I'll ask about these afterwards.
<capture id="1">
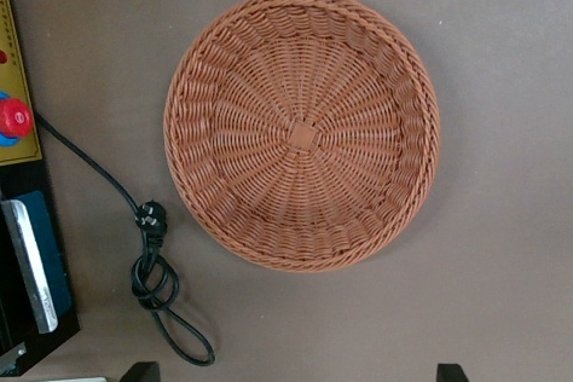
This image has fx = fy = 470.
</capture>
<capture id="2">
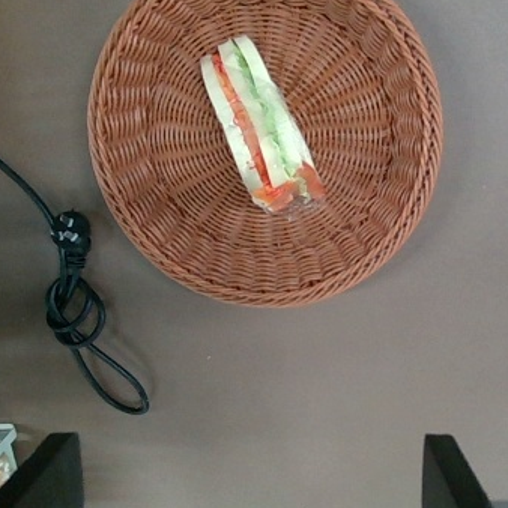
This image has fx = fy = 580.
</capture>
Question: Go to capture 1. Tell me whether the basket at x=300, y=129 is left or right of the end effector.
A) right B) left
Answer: B)

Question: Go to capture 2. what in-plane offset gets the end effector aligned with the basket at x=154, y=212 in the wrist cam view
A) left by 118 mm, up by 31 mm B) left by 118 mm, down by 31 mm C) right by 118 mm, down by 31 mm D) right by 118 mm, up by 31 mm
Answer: A)

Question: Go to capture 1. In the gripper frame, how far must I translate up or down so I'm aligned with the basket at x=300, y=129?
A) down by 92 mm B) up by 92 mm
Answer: B)

